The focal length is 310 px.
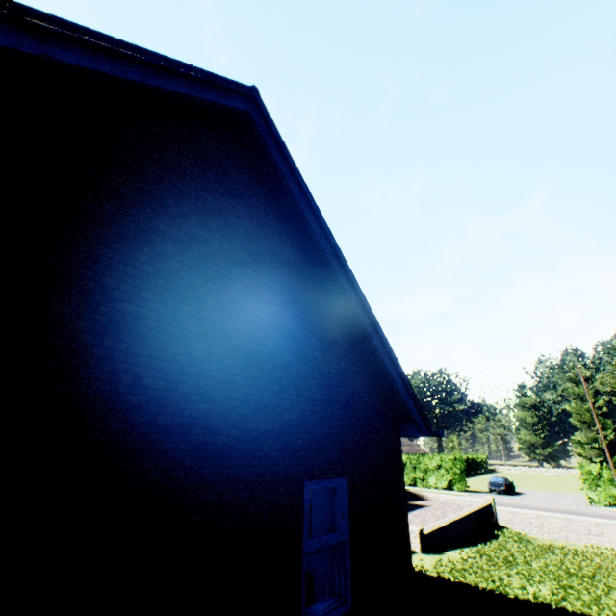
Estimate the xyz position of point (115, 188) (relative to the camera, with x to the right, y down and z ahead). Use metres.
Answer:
(-2.00, -1.24, 3.19)

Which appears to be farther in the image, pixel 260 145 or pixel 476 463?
pixel 476 463

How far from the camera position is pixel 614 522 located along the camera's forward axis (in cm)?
1538

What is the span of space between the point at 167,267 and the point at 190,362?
1085mm

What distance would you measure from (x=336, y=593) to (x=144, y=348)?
21.7 feet

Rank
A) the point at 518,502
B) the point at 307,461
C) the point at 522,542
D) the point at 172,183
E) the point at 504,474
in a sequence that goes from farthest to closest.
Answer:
the point at 504,474
the point at 518,502
the point at 522,542
the point at 307,461
the point at 172,183

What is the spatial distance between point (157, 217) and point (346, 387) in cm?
398

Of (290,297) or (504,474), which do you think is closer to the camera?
(290,297)

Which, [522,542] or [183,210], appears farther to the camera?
[522,542]

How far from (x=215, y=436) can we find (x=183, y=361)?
0.89 meters

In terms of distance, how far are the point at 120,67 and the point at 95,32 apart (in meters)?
0.28

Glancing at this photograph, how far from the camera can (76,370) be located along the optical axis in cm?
256

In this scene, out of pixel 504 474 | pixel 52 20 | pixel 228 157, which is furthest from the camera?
pixel 504 474

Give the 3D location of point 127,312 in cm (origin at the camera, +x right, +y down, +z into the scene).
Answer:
(-175, 4, 298)

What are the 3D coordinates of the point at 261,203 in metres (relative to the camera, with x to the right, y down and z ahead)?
(-0.75, -1.68, 4.96)

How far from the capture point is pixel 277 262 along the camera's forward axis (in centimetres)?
490

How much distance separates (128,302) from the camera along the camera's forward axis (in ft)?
9.87

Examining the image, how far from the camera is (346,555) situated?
14.6 ft

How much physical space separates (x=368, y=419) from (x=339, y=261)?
2.99m

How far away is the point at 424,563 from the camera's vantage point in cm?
874

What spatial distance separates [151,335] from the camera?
3.10m

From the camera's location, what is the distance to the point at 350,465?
5035 millimetres

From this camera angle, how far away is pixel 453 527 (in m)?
12.2
